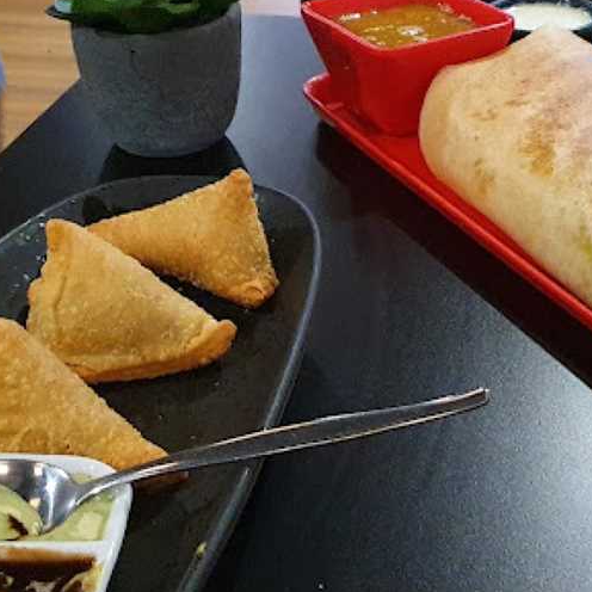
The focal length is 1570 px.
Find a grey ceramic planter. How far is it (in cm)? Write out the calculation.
Position in the image: (164, 84)
Endpoints: (84, 87), (238, 80)
Span in the image = √((238 − 84)² + (87 − 80)²) = 154 px
True span ≈ 7.2 cm
Depth = focal length × true span / span in the image = 1570 × 7.2 / 154 = 73.4 cm
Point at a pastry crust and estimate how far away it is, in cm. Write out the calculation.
Position in the image: (116, 313)
Endpoints: (42, 275), (211, 361)
Span in the image = √((211 − 42)² + (361 − 275)²) = 190 px
True span ≈ 7.3 cm
Depth = focal length × true span / span in the image = 1570 × 7.3 / 190 = 60.3 cm
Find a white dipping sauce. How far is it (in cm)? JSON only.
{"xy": [548, 16], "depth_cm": 83.0}
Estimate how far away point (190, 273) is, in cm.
64.1
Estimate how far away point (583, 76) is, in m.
0.71
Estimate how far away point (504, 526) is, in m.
0.56
